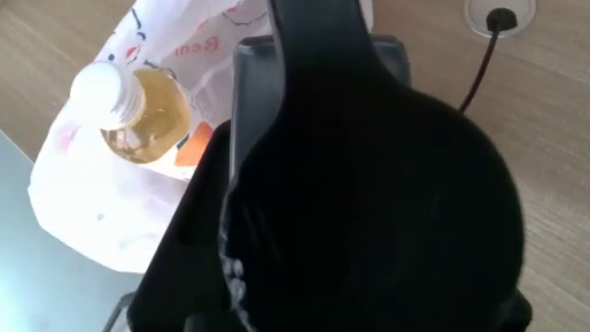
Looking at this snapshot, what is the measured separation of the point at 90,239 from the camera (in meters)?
0.28

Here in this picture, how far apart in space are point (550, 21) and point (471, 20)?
0.06 metres

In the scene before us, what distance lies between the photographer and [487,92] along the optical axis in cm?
33.9

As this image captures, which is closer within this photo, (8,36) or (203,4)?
(203,4)

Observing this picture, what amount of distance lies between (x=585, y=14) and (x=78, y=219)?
1.491 feet

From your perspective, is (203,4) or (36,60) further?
(36,60)

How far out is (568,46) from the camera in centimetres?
33.3

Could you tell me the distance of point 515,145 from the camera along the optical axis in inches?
12.74

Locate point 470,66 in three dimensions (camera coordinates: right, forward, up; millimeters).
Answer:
(157, 348, 91)

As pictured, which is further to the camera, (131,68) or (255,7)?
(255,7)

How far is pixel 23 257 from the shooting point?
4.032 feet

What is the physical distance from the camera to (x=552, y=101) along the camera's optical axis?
12.80 inches

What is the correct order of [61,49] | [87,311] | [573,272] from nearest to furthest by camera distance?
[573,272] < [61,49] < [87,311]

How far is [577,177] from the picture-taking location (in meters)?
0.31

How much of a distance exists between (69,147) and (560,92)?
39.2 cm

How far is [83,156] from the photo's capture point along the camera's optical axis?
27.3 centimetres

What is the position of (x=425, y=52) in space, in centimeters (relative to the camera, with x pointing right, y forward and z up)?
(12.2, 36.1, 10.8)

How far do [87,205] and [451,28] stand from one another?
35.8cm

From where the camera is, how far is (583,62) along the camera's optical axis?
0.33m

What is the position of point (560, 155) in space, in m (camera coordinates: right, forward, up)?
(0.211, 0.314, 0.009)

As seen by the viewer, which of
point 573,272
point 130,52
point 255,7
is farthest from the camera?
point 255,7

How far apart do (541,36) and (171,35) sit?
12.39 inches

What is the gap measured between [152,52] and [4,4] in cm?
45.3
